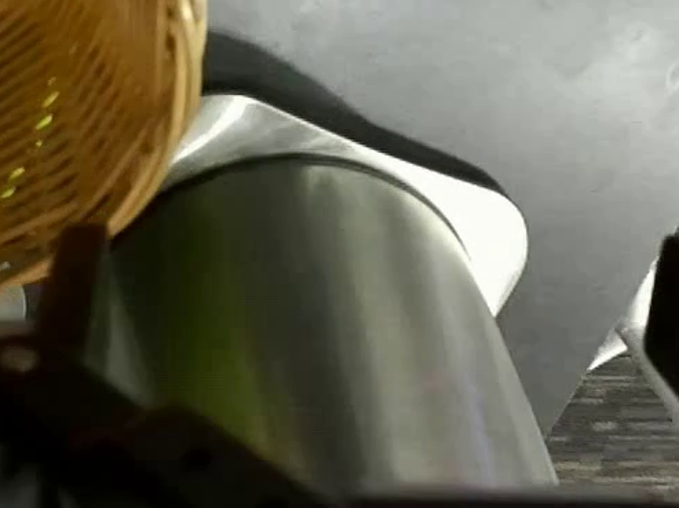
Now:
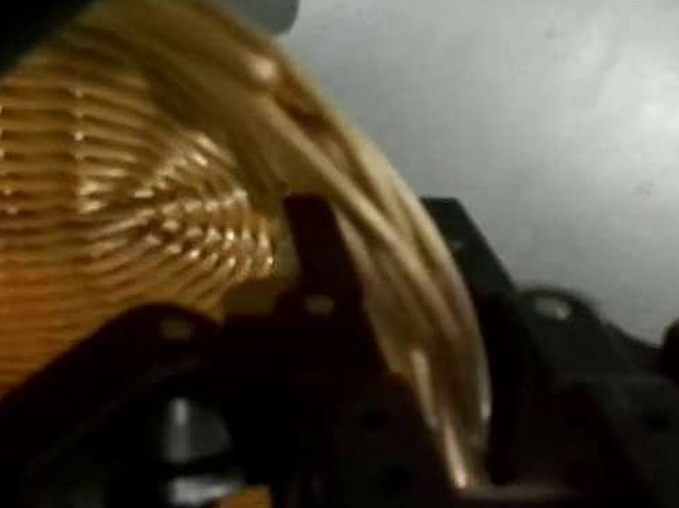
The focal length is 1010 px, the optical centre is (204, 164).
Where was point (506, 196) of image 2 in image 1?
out of view
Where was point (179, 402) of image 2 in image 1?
on the gripper
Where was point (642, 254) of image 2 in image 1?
out of view
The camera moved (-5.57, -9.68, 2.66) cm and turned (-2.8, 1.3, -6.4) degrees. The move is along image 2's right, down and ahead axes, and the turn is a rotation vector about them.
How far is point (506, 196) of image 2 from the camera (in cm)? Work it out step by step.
In image 1: out of view, so can't triangulate
Estimated depth ≈ 30.8 cm
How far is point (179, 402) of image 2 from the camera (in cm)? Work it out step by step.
In image 1: it moves with the camera, so can't triangulate
Estimated depth ≈ 11.4 cm
